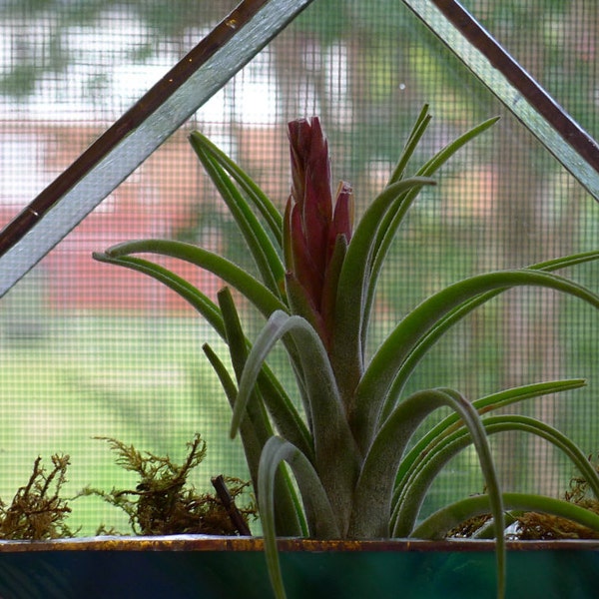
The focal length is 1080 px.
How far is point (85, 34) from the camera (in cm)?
40.5
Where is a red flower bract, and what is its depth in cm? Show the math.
Location: (313, 217)
Edges: (309, 119), (325, 340)
Span in the image = √((325 - 309)² + (340 - 119)²) = 222 px
Real span ≈ 6.3 cm
Distance from the camera = focal length · real span / span in the image = 1080 · 6.3 / 222 = 30.6 cm
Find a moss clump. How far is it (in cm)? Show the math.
Location: (173, 496)
Edges: (87, 488), (255, 514)
Span in the image = √((255 - 87)² + (514 - 488)²) = 170 px
Real span ≈ 5.2 cm
Distance from the camera = focal length · real span / span in the image = 1080 · 5.2 / 170 = 33.0 cm
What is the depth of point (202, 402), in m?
0.411
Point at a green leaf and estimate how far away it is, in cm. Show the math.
Location: (404, 207)
Edges: (362, 344), (496, 117)
Span in the image = √((496 - 362)² + (344 - 117)²) = 264 px
Real span ≈ 7.7 cm
Distance from the camera = focal length · real span / span in the image = 1080 · 7.7 / 264 = 31.5 cm
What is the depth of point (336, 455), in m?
0.295
